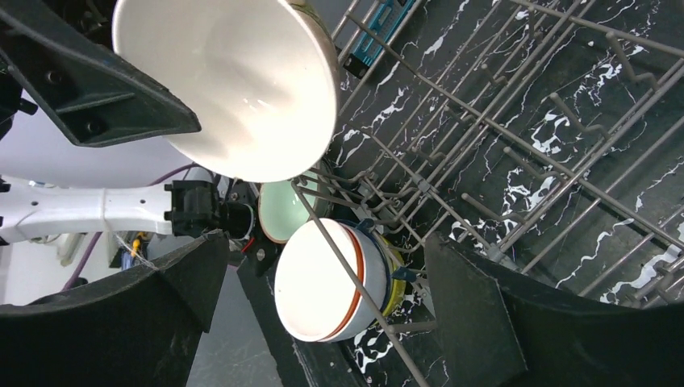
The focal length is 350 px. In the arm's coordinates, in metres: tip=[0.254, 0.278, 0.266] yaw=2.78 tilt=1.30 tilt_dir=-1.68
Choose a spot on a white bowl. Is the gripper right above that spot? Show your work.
White bowl: at (238, 54)
Where the gripper would land: (510, 279)
Gap right in the image ≈ -0.039 m
Gap up in the image ≈ 0.103 m
Image right, in the arm's axes = (cos(yaw), sin(yaw)) = (cos(2.78), sin(2.78)) = (-0.935, 0.354)
Image up, in the arm's axes = (-sin(yaw), cos(yaw)) = (-0.354, -0.935)
Move = gap right × image right + gap up × image up = -0.039 × (-0.935, 0.354) + 0.103 × (-0.354, -0.935) = (0.000, -0.110) m
Goal = tip + move = (0.254, 0.278) + (0.000, -0.110) = (0.254, 0.168) m
Distance to move = √(0.000² + (-0.110)²) = 0.110 m
Lined up (within 0.02 m)? 0.110 ≥ 0.02, so no
